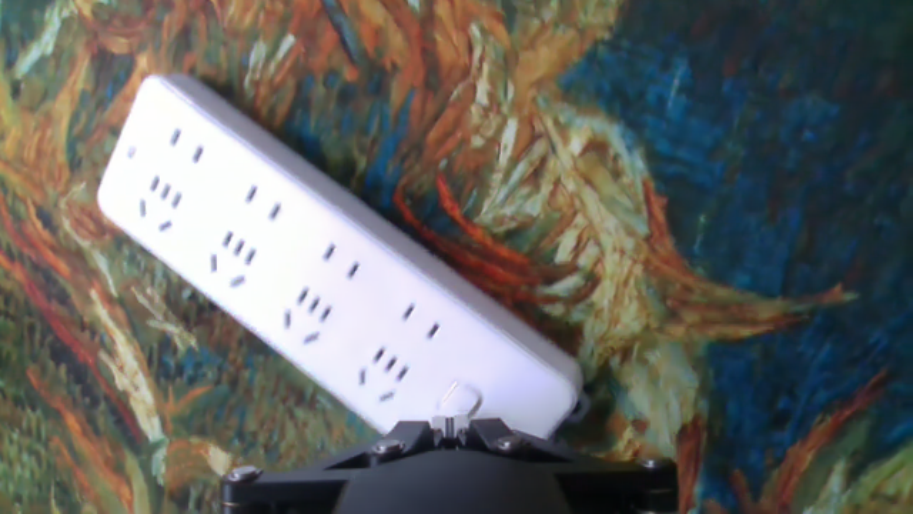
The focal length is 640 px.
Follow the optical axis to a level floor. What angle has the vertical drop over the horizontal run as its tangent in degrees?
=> 67
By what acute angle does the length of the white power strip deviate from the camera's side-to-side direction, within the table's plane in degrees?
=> 33
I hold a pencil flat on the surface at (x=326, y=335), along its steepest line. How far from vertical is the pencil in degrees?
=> 90
